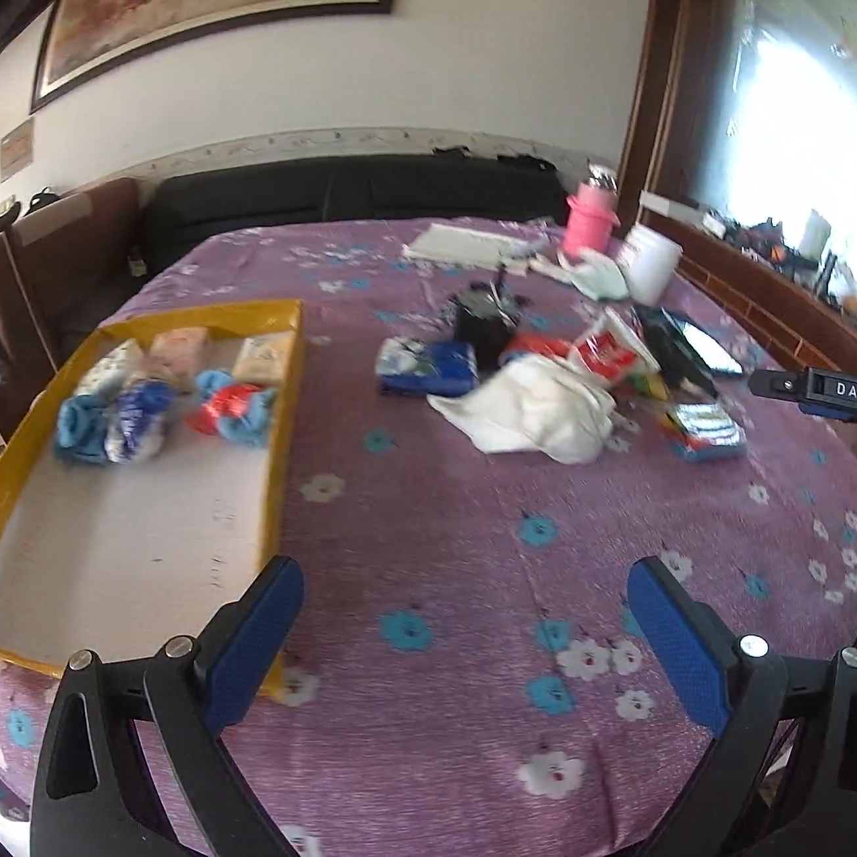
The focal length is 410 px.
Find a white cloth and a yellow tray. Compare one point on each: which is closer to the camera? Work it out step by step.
White cloth: pixel (536, 403), depth ≈ 25.9 cm
Yellow tray: pixel (170, 566), depth ≈ 16.7 cm
Compare the depths: 16.7 < 25.9
Closer to the camera: yellow tray
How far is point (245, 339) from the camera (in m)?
0.326
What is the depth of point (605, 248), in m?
0.644
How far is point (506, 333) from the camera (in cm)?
32.5
